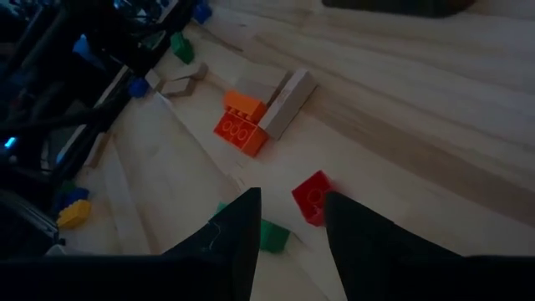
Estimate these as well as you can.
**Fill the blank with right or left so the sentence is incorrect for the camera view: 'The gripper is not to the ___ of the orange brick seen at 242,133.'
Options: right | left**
right

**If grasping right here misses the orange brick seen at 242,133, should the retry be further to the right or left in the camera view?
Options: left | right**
left

